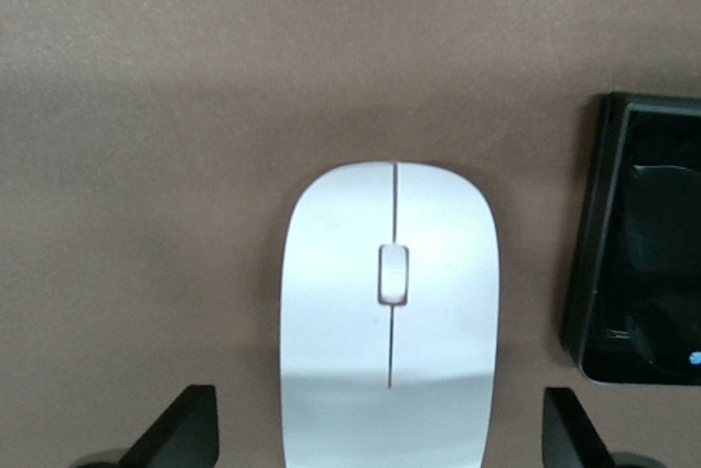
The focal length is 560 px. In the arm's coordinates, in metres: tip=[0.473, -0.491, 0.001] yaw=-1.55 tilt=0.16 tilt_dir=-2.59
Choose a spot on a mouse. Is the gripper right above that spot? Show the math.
Mouse: at (389, 278)
Where the gripper would land: (380, 419)
Error right in the picture ≈ 0.004 m
Error up in the picture ≈ 0.049 m
Picture right, in the arm's axes = (cos(yaw), sin(yaw)) = (cos(-1.55), sin(-1.55)) = (0.021, -1.000)
Picture up, in the arm's axes = (-sin(yaw), cos(yaw)) = (1.000, 0.021)
Move = error right × picture right + error up × picture up = 0.004 × (0.021, -1.000) + 0.049 × (1.000, 0.021) = (0.049, -0.003) m
New position = tip + move = (0.473, -0.491) + (0.049, -0.003) = (0.522, -0.494) m
Length of the move = √(0.049² + (-0.003)²) = 0.049 m
Lined up (within 0.02 m)? 0.049 ≥ 0.02, so no
